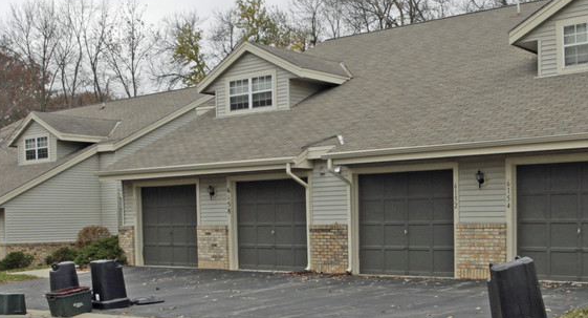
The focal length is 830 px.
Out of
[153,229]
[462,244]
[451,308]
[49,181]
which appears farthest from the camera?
[49,181]

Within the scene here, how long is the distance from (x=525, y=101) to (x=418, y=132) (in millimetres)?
2356

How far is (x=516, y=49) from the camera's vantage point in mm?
20285

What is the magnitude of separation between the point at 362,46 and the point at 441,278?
11.0 m

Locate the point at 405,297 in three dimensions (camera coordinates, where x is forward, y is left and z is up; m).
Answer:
(14.53, -1.96, -2.42)

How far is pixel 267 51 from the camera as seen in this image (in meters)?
23.6

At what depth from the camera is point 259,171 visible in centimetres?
2084

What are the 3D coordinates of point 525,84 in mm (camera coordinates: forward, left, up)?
(17716, -5098, 1630)

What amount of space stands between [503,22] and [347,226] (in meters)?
8.16

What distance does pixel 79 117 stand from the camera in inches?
1305

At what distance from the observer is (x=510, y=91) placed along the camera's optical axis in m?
17.6

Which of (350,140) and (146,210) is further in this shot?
(146,210)

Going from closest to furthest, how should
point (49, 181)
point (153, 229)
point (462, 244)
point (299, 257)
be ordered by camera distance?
point (462, 244)
point (299, 257)
point (153, 229)
point (49, 181)

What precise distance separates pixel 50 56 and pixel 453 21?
3043cm

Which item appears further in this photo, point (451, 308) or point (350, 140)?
point (350, 140)

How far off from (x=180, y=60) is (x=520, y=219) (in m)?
32.9

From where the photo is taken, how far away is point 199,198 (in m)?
22.5

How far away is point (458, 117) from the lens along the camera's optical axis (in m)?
17.4

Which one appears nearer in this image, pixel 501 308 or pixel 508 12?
pixel 501 308

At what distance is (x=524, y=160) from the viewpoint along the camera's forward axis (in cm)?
1558

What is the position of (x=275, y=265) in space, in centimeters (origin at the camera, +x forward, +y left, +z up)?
(2092, 42, -260)

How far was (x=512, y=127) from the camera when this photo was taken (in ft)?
51.3

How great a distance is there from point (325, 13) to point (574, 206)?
29.4 metres
